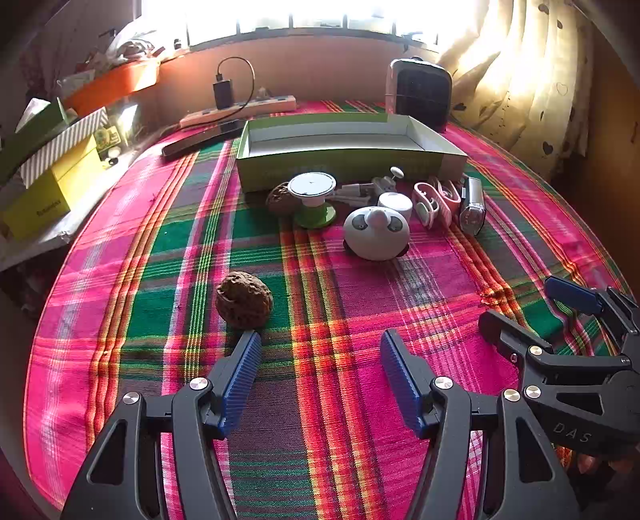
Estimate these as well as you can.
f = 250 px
<question>Of the charger near (223, 95) and the open green box near (348, 159), is the latter farther from the camera?</question>
<answer>no</answer>
<question>how much deeper in the frame is the small heater near (420, 92) than the black bike light near (472, 204)
In cm, please.</question>
<answer>roughly 13.7 cm</answer>
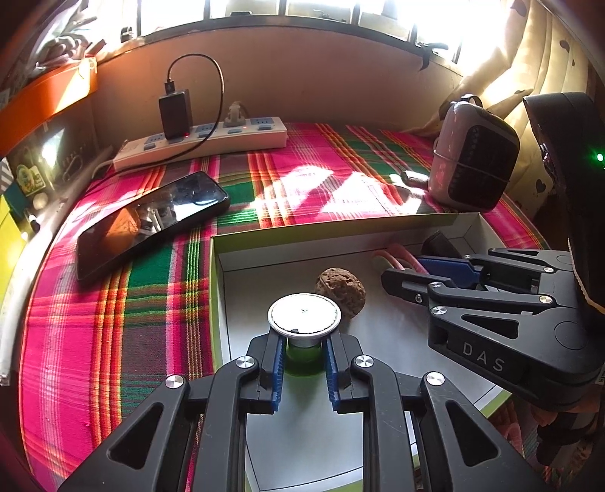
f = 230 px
<question>Of the walnut near (341, 288) and the round white cap near (304, 315), is the latter farther from the camera?</question>
<answer>no</answer>
<question>how much deeper in the frame is pixel (449, 271) than pixel (396, 391)
In cm, please.</question>
<answer>roughly 7.3 cm</answer>
